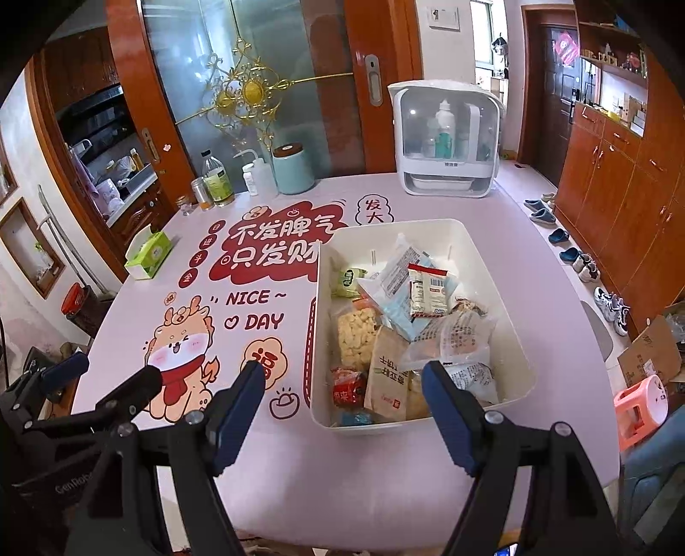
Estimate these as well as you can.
Please tell me the depth of the white plastic bin at (x=477, y=276) as seen from the camera. In inches, please. No need to be exact.
Answer:
Around 14 inches.
The red-and-white packet at (x=426, y=291) — depth, in inches? No need to be exact.
Answer:
Around 14 inches.
How far is point (x=489, y=126) from where the picture was taken, in inches? No need to be exact.
Answer:
Around 17 inches.
